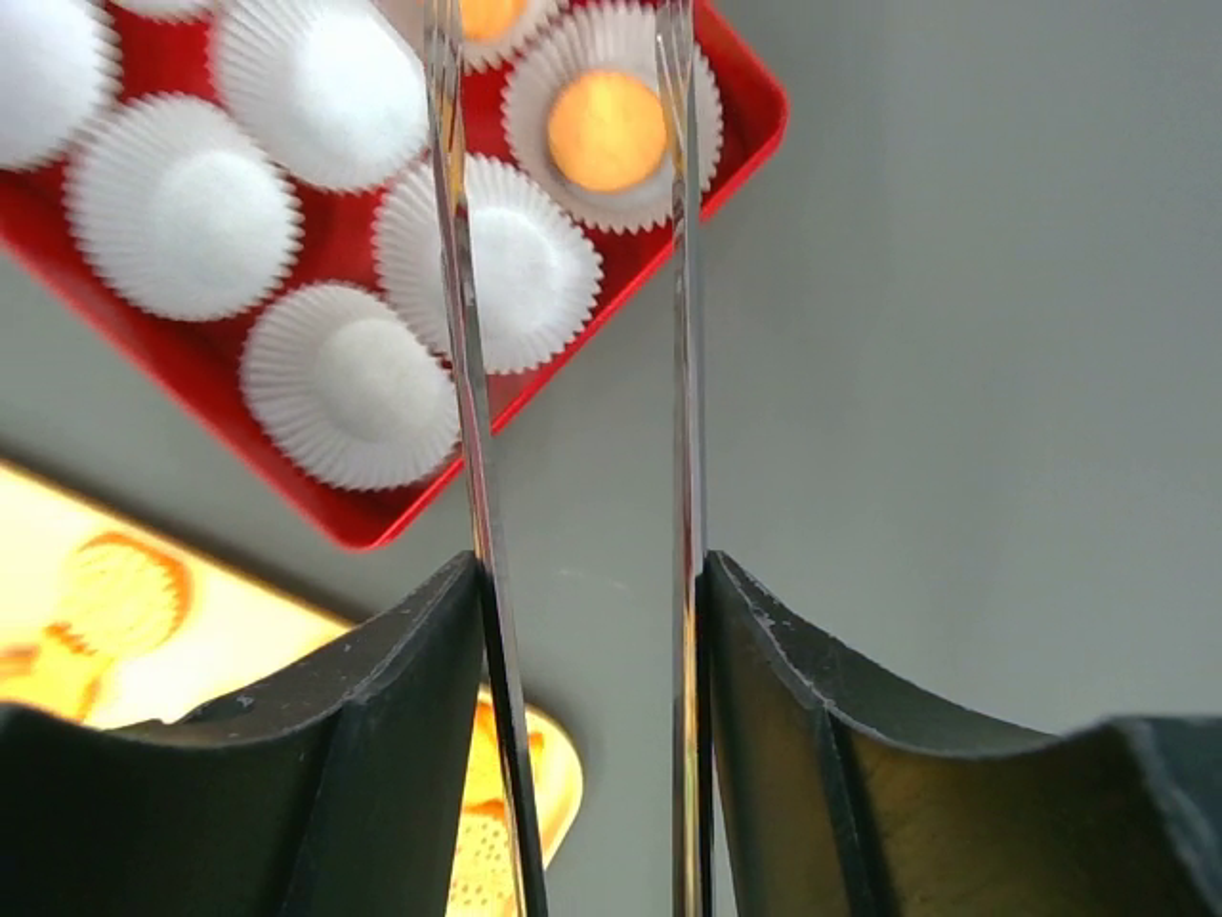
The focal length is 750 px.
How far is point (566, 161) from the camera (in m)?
0.269
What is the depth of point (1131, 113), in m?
0.284
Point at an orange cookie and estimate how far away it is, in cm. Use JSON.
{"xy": [606, 128], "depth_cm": 26.6}
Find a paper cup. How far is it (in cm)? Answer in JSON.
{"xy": [642, 197], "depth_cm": 26.4}
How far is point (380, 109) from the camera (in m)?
0.251
